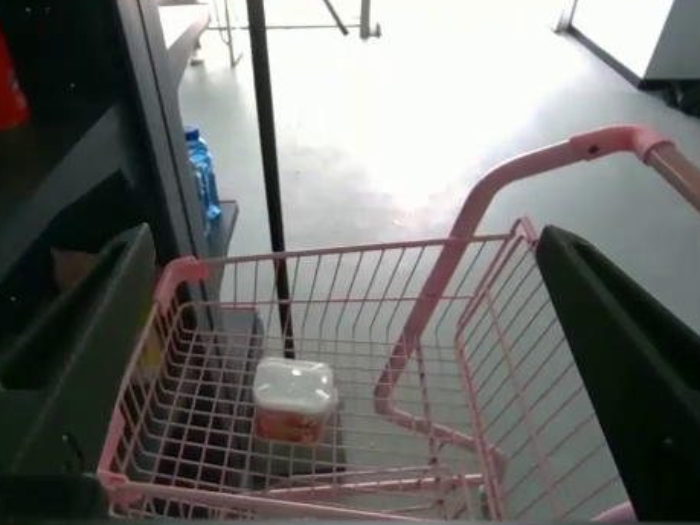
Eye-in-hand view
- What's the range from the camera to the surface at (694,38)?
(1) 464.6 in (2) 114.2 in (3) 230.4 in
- 2
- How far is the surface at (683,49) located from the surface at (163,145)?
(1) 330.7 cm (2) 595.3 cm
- 1
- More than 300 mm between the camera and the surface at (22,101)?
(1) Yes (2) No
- 1
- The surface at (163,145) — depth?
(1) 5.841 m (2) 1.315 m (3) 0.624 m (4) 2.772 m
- 3
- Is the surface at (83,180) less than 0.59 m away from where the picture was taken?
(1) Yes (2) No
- 1
